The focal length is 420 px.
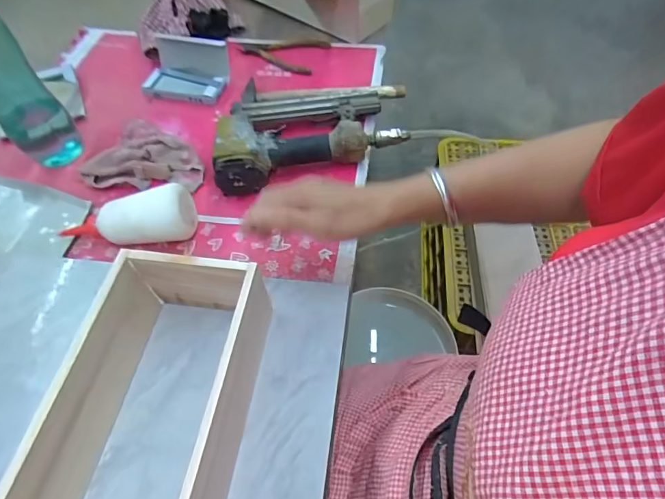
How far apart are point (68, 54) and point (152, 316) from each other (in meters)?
0.65

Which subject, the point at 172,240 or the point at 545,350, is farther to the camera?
the point at 172,240

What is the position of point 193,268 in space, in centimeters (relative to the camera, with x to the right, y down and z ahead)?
(-12.3, 1.7, 37.6)

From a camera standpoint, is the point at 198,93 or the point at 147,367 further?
the point at 198,93

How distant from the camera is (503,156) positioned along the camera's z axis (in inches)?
14.61

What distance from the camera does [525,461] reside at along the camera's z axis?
0.576ft

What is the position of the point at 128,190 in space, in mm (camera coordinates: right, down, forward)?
(-268, -77, 565)

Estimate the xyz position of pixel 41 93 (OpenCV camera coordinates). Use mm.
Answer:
(-384, -205, 575)

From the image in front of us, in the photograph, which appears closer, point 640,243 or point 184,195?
point 640,243

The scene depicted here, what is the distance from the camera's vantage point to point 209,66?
70.2 centimetres

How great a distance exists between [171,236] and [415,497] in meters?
0.37

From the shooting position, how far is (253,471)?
0.35m

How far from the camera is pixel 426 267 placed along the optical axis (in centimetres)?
120.2

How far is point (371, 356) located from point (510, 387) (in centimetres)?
102.1

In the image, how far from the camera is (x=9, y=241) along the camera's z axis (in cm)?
52.4

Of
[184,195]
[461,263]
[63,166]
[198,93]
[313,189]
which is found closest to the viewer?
[313,189]

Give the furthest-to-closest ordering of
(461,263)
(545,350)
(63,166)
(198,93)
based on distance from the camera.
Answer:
(461,263)
(198,93)
(63,166)
(545,350)

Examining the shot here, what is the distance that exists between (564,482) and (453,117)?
1.91 metres

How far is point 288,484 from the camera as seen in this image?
0.35m

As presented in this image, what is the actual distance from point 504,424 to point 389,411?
25.7 cm

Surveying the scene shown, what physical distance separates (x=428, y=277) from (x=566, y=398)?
1.02 meters

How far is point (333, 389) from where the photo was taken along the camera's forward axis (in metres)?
0.39

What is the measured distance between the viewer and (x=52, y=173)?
61.0cm
